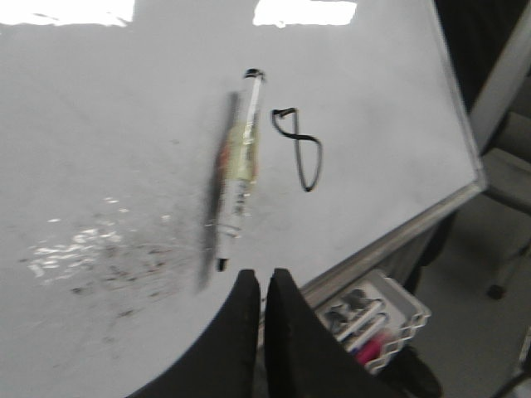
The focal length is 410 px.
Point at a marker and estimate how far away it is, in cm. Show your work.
Position in the image: (242, 145)
Opposite edges: (228, 259), (252, 69)
Span in pixels = sqrt((252 - 228)^2 + (259 - 69)^2) = 192 px
Actual span ≈ 13.0 cm
Distance = focal length * actual span / span in pixels = 410 * 13.0 / 192 = 27.8 cm
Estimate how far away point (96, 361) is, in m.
0.205
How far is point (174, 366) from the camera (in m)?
0.070
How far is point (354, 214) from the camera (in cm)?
36.9
